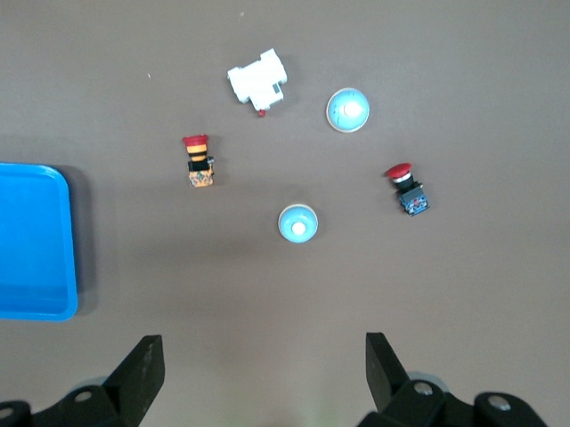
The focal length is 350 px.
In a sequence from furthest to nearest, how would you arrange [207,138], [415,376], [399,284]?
[415,376] > [399,284] > [207,138]

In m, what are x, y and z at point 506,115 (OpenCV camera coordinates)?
(0.338, -0.154, 0.527)

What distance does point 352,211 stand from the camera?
0.564 metres

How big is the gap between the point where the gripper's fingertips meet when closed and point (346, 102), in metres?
0.408

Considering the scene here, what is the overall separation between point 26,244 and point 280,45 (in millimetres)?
531

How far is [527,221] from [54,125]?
2.555 ft

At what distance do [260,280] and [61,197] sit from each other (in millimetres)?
342

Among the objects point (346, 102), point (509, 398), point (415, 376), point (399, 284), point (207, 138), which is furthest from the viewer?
point (415, 376)

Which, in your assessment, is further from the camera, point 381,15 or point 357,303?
point 357,303

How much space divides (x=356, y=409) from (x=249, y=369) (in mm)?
217

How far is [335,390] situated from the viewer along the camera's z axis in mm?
635

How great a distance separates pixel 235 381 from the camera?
633 mm

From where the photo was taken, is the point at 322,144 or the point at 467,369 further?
the point at 467,369

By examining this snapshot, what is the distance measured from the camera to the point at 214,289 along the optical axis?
595 millimetres

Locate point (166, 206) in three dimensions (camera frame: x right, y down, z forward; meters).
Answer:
(-0.199, -0.013, 0.566)

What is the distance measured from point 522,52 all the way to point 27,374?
1.000 meters

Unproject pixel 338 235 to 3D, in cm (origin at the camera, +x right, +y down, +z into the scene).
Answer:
(8.6, 3.4, 57.2)

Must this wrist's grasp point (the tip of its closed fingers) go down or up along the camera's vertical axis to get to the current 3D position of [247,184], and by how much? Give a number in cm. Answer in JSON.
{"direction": "up", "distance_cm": 10.9}

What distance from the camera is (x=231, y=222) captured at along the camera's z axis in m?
0.570

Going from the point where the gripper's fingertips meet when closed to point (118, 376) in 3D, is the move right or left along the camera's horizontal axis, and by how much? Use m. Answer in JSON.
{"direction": "left", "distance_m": 0.046}

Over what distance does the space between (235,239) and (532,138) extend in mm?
498

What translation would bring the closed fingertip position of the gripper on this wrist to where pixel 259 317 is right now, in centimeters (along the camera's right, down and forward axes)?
(-3.7, 12.0, 44.2)

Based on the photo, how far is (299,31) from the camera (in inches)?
19.99

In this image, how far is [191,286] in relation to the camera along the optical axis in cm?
59.5

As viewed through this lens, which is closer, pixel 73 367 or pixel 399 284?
pixel 399 284

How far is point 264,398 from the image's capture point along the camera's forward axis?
25.20 inches

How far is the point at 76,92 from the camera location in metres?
0.529
